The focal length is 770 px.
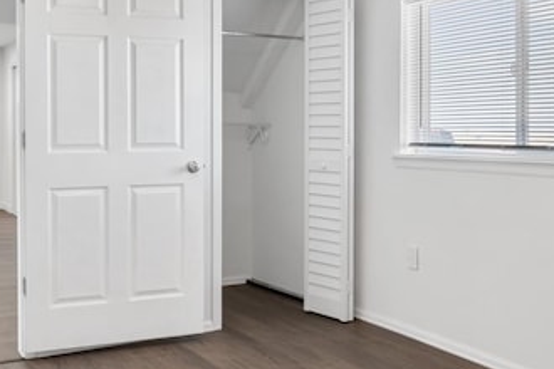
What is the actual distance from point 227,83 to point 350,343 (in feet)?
7.37

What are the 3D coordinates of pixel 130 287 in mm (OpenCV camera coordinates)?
(-758, 535, 4063)

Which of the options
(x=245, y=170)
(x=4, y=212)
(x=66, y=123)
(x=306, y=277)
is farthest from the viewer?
(x=4, y=212)

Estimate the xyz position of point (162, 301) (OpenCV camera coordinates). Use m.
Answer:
(-0.60, 0.62, 4.13)

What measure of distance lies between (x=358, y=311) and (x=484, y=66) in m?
1.68

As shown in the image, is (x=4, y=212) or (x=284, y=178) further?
(x=4, y=212)

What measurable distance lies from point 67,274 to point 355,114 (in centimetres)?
183

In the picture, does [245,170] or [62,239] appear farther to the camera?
[245,170]

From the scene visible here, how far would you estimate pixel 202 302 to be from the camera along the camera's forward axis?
14.0 feet

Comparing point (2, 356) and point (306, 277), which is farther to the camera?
point (306, 277)

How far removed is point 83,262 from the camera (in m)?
3.97

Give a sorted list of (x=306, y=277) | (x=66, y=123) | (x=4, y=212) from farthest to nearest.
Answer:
(x=4, y=212) > (x=306, y=277) > (x=66, y=123)

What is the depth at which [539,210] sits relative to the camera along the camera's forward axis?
3318 millimetres

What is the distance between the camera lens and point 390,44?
4274 millimetres

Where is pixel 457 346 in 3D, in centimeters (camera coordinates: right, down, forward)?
(90, 81, 382)

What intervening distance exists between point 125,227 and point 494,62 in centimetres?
202

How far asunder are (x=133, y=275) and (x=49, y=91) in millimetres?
1022

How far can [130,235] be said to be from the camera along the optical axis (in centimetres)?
406

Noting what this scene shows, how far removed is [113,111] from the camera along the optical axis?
398 cm

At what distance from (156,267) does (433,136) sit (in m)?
1.61

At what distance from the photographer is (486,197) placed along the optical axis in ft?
11.8

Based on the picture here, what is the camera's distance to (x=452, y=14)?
390cm

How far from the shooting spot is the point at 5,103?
1074 centimetres
